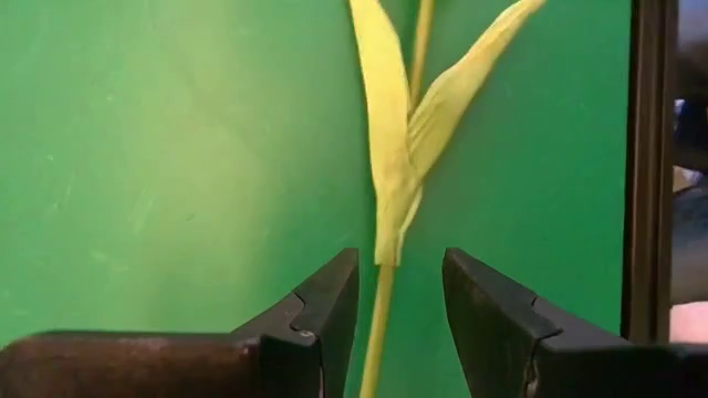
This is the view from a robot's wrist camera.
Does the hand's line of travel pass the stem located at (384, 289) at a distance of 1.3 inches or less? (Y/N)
Y

